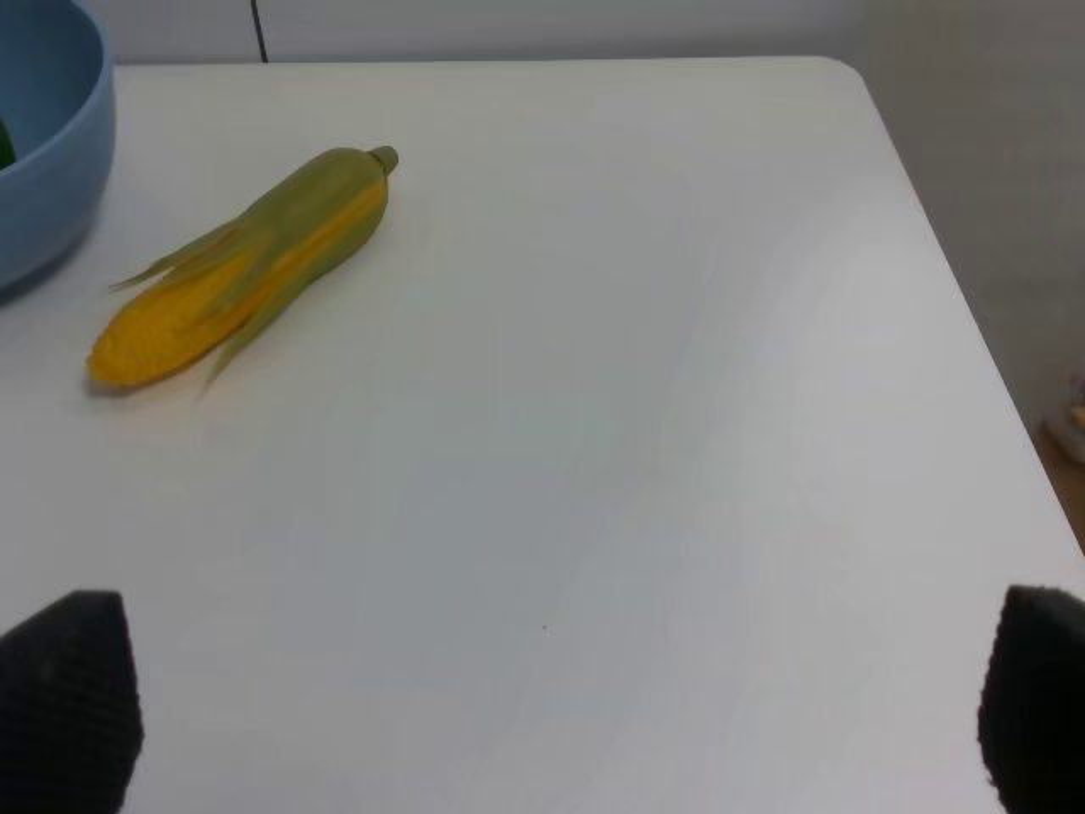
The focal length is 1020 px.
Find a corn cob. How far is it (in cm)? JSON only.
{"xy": [234, 278], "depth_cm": 46.6}
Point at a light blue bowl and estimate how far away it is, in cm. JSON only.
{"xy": [55, 199], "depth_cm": 45.5}
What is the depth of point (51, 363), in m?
0.476
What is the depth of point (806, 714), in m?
0.368
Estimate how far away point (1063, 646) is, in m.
0.105
